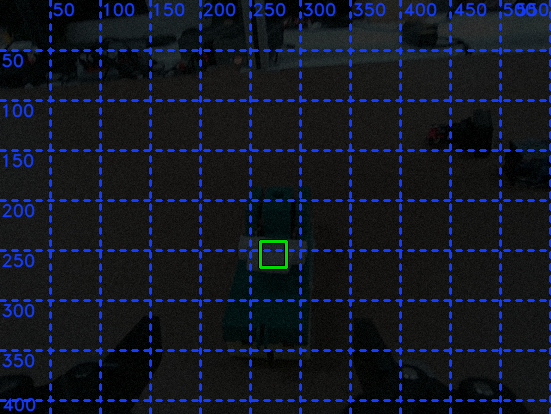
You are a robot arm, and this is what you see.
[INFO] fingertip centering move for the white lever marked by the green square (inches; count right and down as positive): +0.3, -1.5
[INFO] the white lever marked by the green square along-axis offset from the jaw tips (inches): 0.8
